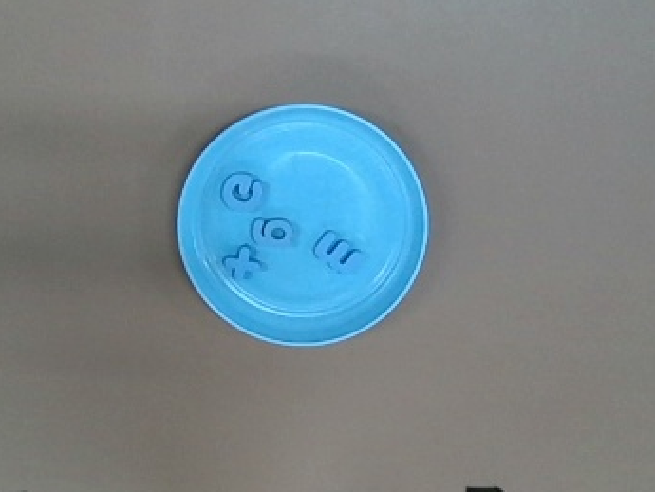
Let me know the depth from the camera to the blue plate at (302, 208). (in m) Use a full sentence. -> From where the picture was taken, the blue plate at (302, 208) is about 0.599 metres away.
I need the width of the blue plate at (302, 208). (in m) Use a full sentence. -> The real width of the blue plate at (302, 208) is roughly 0.198 metres.
